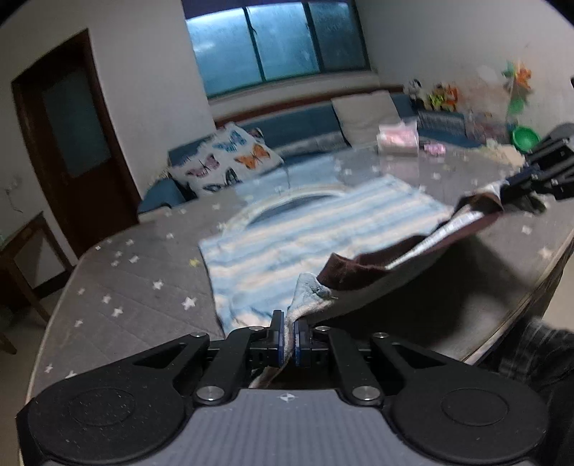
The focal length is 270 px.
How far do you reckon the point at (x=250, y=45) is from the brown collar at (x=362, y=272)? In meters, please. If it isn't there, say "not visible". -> 2.99m
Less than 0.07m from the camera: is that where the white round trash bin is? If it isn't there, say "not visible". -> not visible
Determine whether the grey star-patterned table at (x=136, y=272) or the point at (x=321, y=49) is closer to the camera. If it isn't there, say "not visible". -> the grey star-patterned table at (x=136, y=272)
